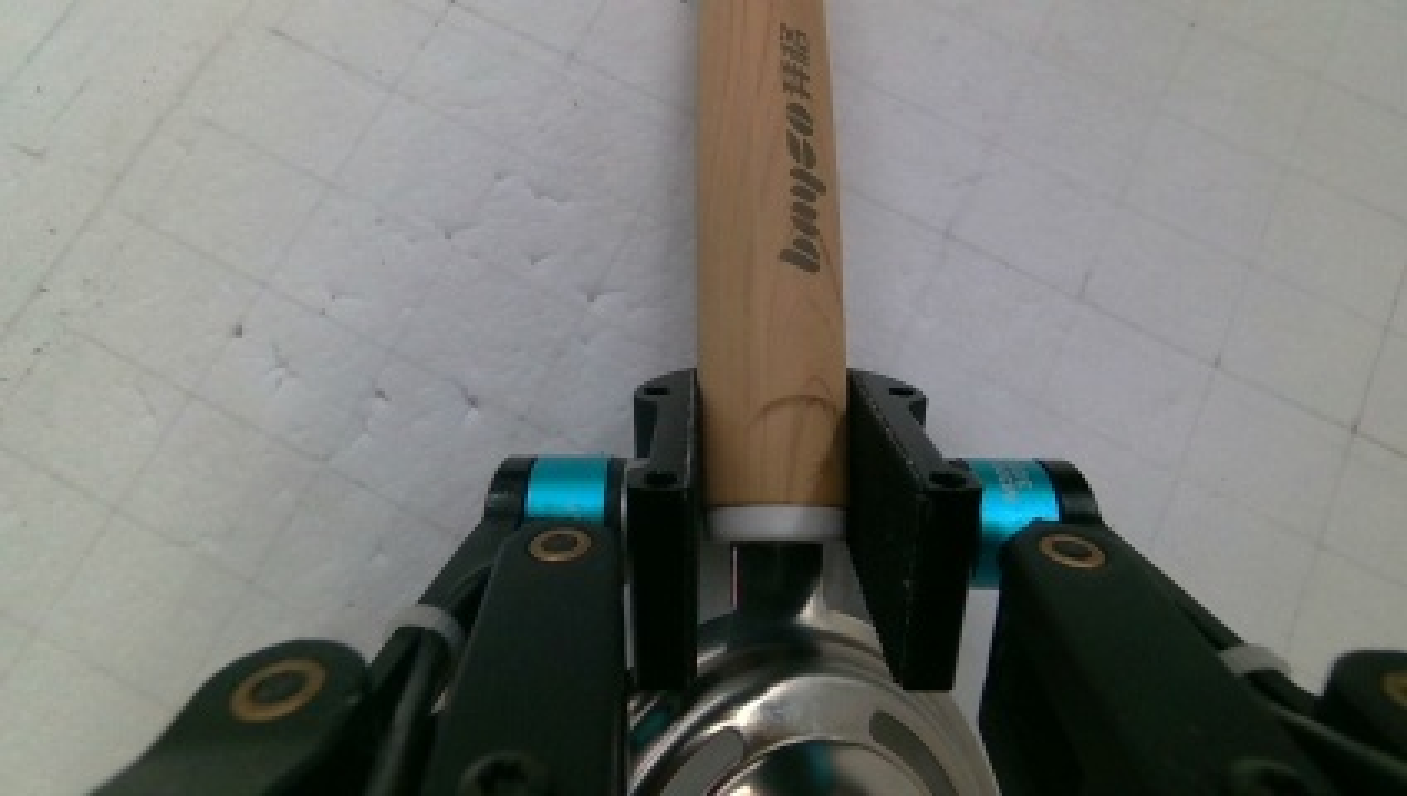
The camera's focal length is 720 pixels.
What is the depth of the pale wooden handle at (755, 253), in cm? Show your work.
True size: about 1.7 cm
Endpoints: (701, 253), (837, 253)
Size in pixels = 837 - 701 = 136 px
Distance = focal length * true size / size in pixels = 720 * 1.7 / 136 = 9.0 cm
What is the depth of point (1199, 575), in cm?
10.8
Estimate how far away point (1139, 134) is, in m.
0.124
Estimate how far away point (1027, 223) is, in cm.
12.0
